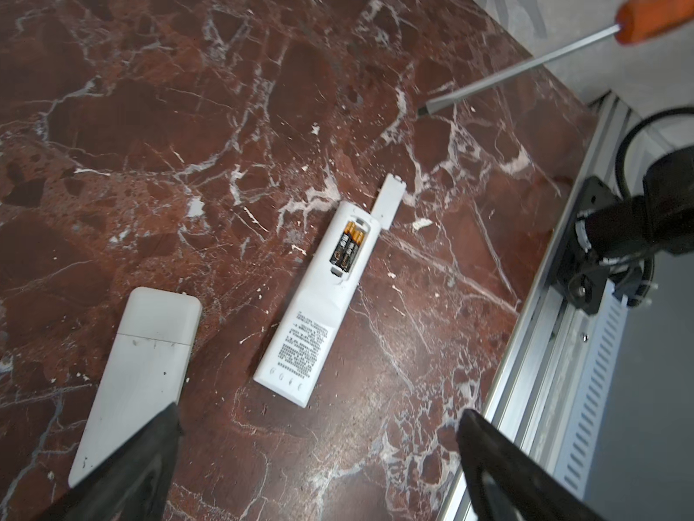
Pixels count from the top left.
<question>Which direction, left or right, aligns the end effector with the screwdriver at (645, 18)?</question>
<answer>Pretty sure it's right.</answer>
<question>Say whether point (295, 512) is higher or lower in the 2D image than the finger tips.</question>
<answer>In the 2D image, point (295, 512) appears lower than the finger tips.</answer>
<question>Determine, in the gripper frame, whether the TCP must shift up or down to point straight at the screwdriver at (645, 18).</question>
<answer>Move up.</answer>
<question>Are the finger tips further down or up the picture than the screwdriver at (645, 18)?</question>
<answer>In the picture, the finger tips appear further down.</answer>
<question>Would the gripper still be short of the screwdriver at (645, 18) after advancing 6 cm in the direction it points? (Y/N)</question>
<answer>Y</answer>
